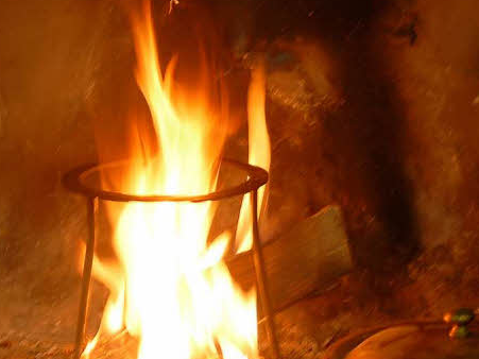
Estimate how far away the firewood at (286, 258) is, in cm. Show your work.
Endpoints: (232, 276), (342, 215)
True size ≈ 30.0 cm
Size in the image = √((342 - 232)² + (276 - 215)²) = 126 px
Focal length ≈ 1310 px
Depth = focal length × true size / size in the image = 1310 × 30.0 / 126 = 311.9 cm
